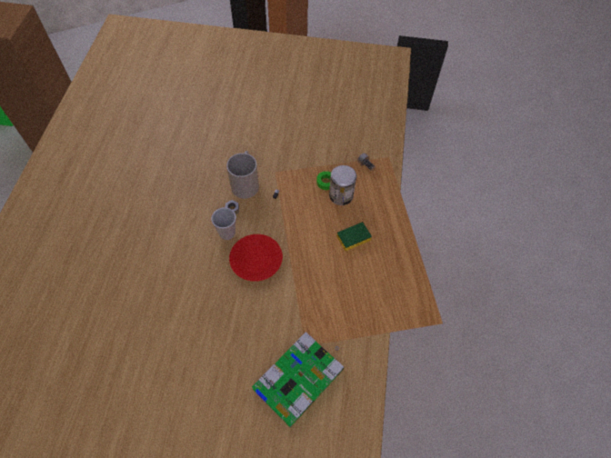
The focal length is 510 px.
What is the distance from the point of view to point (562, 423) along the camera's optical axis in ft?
6.922

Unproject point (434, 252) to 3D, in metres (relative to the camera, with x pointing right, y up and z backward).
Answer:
(0.633, -0.114, -2.513)

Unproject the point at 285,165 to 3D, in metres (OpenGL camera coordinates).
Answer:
(-0.065, 0.200, -1.613)

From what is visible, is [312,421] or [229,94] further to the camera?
[229,94]

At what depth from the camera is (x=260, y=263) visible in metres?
1.433

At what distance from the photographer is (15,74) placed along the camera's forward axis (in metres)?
2.265

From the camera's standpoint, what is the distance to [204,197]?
5.077ft

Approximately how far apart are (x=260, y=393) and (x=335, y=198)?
1.946ft

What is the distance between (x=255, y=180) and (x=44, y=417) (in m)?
0.816

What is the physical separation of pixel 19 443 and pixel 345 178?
1047 mm

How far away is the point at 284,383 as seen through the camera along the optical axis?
1.247 metres

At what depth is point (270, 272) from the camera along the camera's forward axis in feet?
4.620

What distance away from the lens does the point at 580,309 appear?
2368 millimetres

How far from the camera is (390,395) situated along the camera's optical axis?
215.9 centimetres

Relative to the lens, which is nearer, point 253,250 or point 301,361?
point 301,361

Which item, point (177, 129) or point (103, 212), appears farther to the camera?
point (177, 129)

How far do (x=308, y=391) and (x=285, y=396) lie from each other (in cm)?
5.9

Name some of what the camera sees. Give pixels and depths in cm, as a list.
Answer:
- cup (225,220): 147.1 cm
- can (342,184): 144.5 cm
- plate (255,257): 144.1 cm
- book (297,379): 125.3 cm
